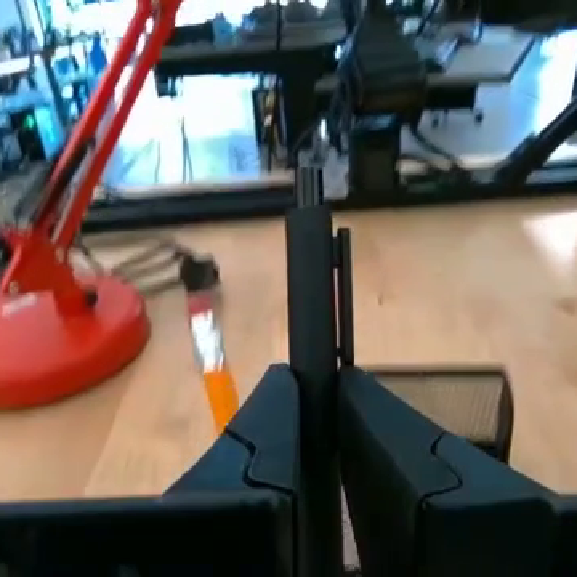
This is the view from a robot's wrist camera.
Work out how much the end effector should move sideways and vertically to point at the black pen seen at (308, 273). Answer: 2 millimeters to the left, then 25 millimeters up
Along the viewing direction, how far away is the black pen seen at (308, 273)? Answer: 100 millimeters
